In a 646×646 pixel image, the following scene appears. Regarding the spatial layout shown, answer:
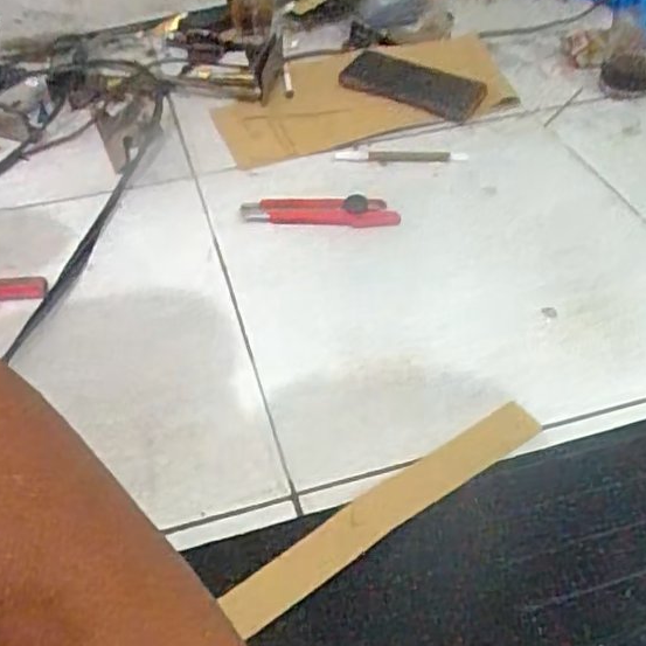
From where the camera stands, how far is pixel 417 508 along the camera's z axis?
45.9 cm

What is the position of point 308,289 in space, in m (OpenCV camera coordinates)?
(-0.013, -0.031, 0.622)

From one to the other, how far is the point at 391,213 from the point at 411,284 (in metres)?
0.101

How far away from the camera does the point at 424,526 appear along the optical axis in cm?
44.9

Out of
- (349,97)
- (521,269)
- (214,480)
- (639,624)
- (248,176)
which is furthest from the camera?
(349,97)

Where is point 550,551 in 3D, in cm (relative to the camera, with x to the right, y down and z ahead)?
(14.3, 14.4, 44.9)

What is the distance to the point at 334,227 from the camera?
670 mm

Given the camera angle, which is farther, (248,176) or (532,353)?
(248,176)

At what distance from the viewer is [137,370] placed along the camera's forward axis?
1.843ft

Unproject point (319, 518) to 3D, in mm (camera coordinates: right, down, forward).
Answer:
(-3, 128, 461)

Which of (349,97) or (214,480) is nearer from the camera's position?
(214,480)

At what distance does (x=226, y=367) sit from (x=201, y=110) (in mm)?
411

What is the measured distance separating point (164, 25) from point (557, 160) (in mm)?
604

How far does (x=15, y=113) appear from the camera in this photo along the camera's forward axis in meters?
0.795

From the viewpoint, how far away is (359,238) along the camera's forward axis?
2.176 feet

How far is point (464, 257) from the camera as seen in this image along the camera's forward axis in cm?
63.2

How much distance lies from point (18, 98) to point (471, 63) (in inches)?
22.43

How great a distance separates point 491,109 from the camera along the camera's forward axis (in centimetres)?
79.9

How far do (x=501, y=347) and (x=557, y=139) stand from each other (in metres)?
0.305

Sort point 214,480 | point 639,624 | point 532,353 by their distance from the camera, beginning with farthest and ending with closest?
point 532,353 > point 214,480 > point 639,624

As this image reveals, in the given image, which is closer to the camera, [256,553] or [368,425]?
[256,553]

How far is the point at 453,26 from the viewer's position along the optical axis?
895 mm

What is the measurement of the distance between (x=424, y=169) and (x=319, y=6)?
15.34 inches
